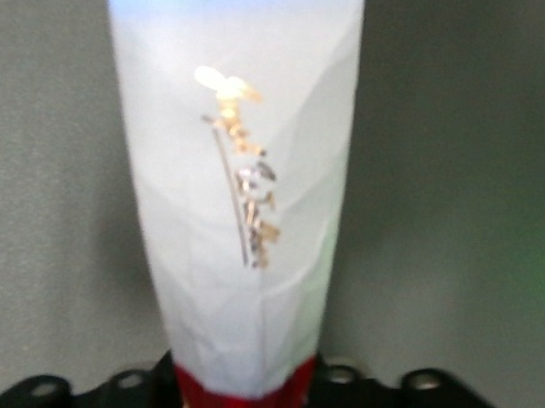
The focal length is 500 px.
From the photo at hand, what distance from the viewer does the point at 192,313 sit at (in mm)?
81

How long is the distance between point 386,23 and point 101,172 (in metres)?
0.106

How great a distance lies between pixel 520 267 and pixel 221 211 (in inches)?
6.68

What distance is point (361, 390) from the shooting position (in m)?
0.113

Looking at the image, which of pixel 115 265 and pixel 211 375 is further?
pixel 115 265

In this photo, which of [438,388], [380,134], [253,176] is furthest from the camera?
[380,134]

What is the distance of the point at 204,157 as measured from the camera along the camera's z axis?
0.238 ft

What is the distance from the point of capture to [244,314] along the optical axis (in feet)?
0.257

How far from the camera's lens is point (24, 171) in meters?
0.149

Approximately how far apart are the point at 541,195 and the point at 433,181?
50 millimetres

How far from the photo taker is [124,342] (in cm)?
17.1

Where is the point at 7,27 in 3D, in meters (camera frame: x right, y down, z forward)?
(-0.075, -0.050, 0.138)

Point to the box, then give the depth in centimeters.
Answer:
(239, 177), 7.3 centimeters

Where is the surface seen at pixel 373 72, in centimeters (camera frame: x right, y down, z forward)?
(3.5, -4.6, 16.7)

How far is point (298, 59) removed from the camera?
0.070m

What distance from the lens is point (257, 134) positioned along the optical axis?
7.1 centimetres

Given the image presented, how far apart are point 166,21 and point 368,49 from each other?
0.111m

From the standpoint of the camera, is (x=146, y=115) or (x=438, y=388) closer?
(x=146, y=115)
